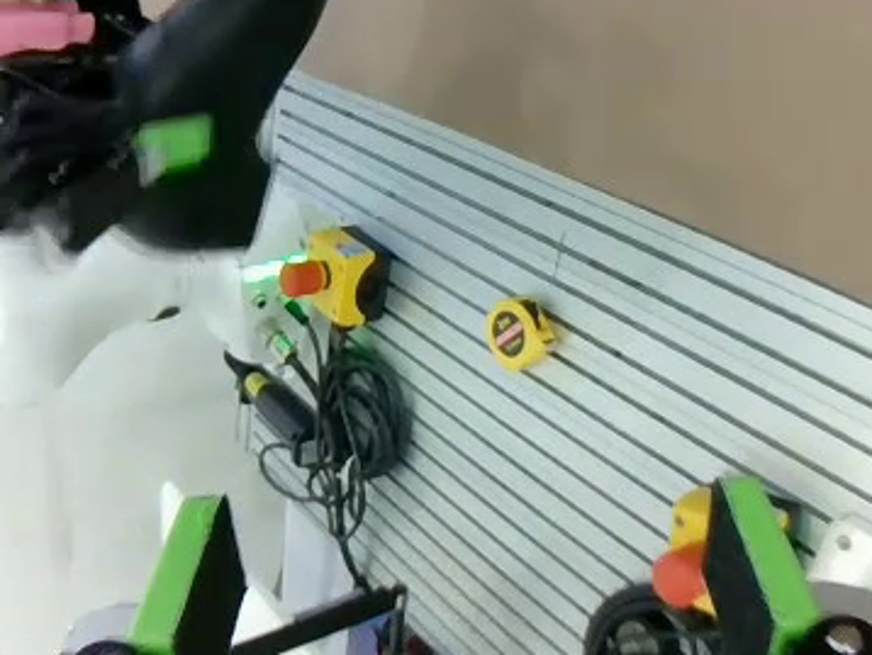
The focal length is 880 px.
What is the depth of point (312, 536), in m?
1.11
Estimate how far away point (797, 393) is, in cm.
56.1
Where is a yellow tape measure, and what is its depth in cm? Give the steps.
Pixel: (520, 334)
Edge pixels: (504, 300), (532, 364)
Apparent span = sqrt((532 - 504)^2 + (364 - 300)^2) = 70 px
Physical span ≈ 5.9 cm
Distance from the camera = focal length * physical span / apparent span = 880 * 5.9 / 70 = 74.2 cm
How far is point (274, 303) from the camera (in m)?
0.96
